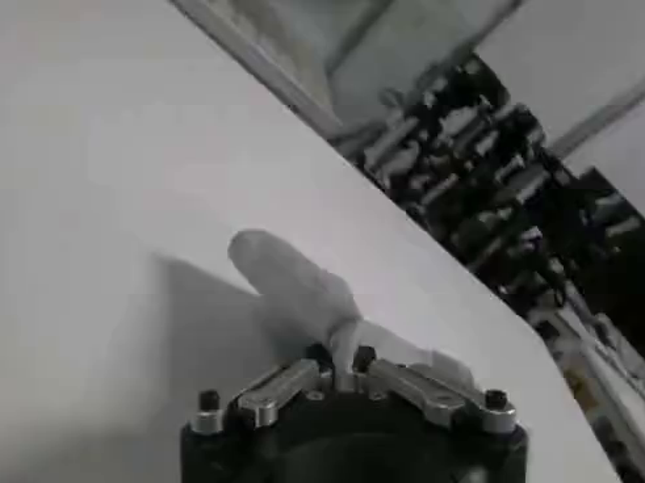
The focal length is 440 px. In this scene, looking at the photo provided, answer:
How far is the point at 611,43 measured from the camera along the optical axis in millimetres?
1623

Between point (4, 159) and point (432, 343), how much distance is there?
1.443 feet

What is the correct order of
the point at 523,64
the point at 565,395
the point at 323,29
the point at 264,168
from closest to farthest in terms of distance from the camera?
the point at 264,168, the point at 565,395, the point at 323,29, the point at 523,64

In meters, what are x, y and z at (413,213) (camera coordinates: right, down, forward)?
(0.283, -0.088, 1.366)

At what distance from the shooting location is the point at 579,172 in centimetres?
200.7

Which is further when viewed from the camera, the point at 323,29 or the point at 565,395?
the point at 323,29

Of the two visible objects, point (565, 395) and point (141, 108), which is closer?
point (141, 108)

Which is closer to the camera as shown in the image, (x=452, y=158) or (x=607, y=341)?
(x=452, y=158)

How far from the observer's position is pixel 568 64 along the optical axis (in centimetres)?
165.4

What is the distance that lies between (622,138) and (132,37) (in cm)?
213.0

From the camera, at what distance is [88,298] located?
20.7 cm

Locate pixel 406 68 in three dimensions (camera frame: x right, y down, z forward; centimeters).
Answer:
(18.1, -37.3, 94.2)

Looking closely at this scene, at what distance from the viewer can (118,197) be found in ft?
0.862

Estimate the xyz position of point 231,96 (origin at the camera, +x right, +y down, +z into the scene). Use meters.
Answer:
(-0.101, -0.162, 0.484)

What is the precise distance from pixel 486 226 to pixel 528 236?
0.173 metres

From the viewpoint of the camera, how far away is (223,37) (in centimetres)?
85.6

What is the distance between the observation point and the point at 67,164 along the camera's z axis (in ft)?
0.808

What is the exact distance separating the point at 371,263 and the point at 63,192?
1.112ft

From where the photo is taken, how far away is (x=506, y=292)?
1.623 meters

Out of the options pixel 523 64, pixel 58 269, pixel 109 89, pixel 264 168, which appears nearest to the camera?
pixel 58 269

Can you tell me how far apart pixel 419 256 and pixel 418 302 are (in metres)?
0.129

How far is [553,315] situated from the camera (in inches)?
64.71

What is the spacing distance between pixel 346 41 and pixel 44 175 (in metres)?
1.177
